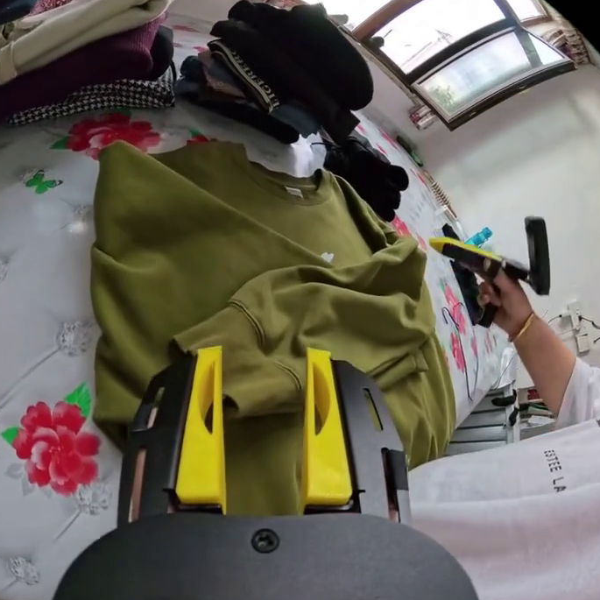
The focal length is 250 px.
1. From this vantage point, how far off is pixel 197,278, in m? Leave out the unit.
0.217
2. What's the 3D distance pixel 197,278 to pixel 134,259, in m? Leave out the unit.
0.061
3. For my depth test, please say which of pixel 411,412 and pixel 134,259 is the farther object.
pixel 411,412
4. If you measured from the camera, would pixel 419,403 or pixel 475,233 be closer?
pixel 419,403
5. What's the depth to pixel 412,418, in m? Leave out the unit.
0.339
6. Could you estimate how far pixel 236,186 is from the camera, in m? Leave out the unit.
0.318
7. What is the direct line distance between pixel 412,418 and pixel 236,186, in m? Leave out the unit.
0.429
